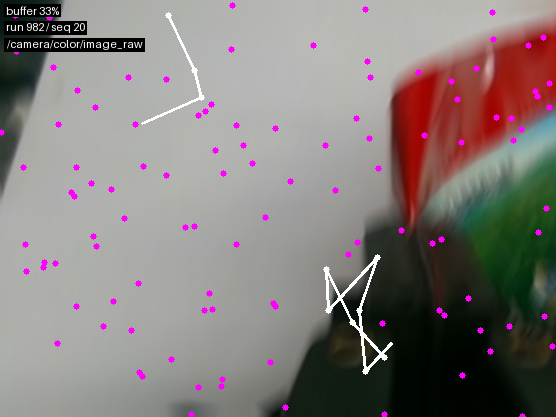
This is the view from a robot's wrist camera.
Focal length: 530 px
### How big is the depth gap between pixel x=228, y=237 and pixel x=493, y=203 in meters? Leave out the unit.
0.037

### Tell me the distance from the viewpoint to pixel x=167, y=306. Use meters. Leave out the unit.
0.165

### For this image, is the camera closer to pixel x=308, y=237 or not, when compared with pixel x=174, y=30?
yes

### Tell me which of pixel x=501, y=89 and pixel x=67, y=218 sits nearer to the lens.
pixel x=501, y=89

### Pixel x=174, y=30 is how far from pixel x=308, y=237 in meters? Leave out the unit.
0.156

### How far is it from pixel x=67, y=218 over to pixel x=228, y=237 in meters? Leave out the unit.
0.053

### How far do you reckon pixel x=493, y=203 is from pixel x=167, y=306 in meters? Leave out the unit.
0.103

